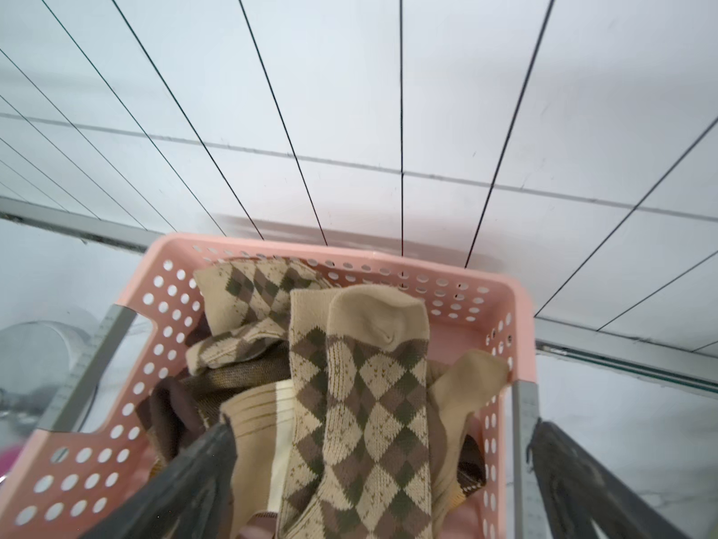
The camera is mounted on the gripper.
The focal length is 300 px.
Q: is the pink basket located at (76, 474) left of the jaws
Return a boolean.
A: True
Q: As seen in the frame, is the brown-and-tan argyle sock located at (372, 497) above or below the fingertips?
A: Below.
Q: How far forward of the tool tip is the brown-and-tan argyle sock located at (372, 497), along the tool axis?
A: Approx. 3.6 centimeters.
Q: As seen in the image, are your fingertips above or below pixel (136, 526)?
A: Above.
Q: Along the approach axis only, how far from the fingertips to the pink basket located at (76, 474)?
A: Approx. 6.0 centimeters.
